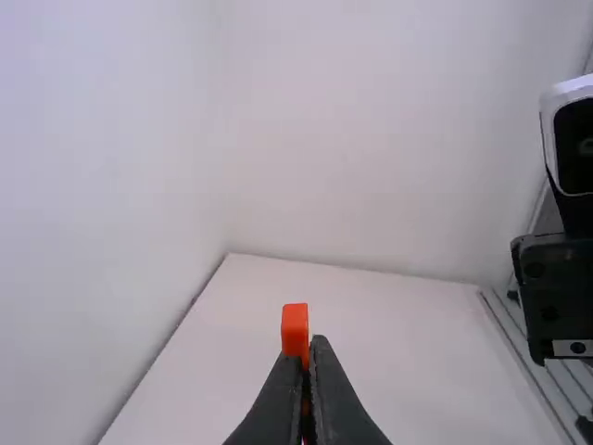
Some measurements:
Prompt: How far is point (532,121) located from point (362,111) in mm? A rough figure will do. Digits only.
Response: 381

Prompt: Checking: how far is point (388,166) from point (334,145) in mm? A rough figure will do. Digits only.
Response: 142

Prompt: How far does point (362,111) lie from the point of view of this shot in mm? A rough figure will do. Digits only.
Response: 849

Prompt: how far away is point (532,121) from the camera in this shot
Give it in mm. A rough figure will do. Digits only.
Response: 809

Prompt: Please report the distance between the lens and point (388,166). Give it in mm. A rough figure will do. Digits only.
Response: 890

